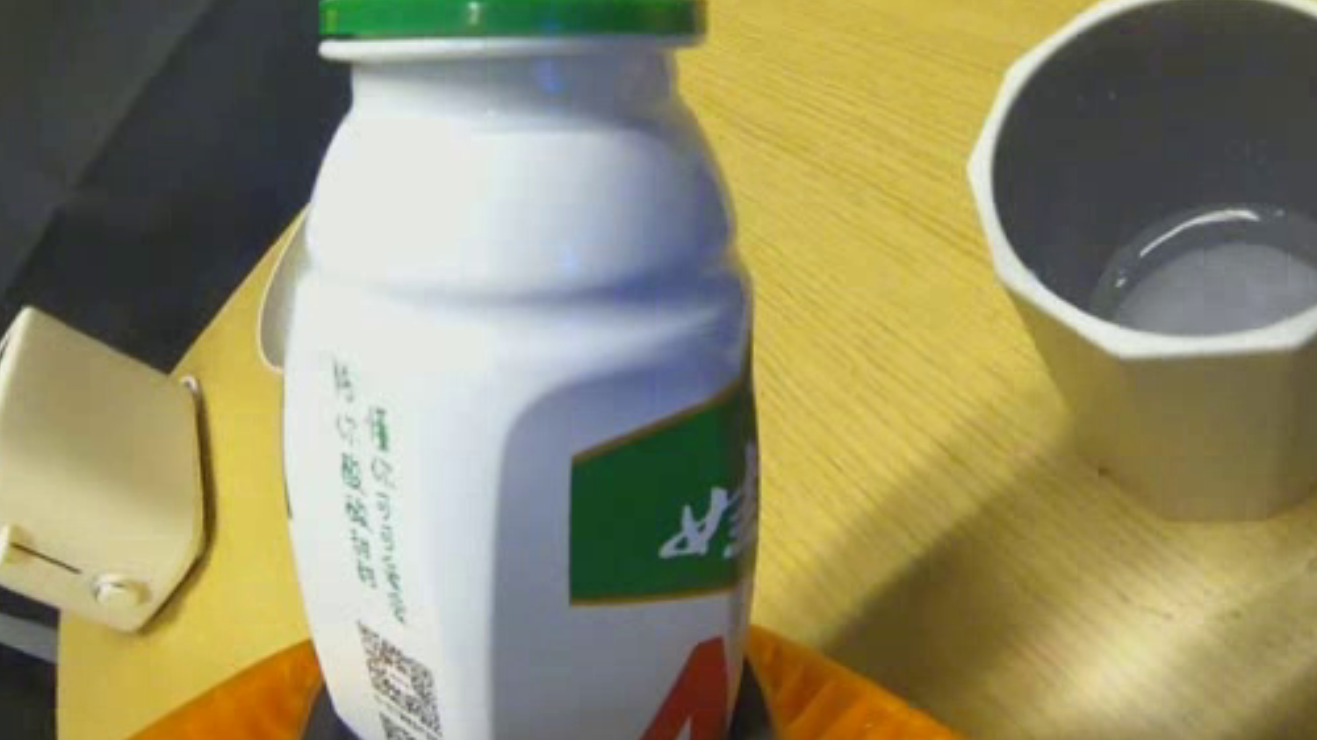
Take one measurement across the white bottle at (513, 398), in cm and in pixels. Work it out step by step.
Real size: about 4.8 cm
Edge pixels: (283, 408), (749, 388)
Size in the image = sqrt((749 - 283)^2 + (408 - 388)^2) = 466 px
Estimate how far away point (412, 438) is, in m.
0.08
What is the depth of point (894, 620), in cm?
18.1
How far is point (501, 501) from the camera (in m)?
0.07
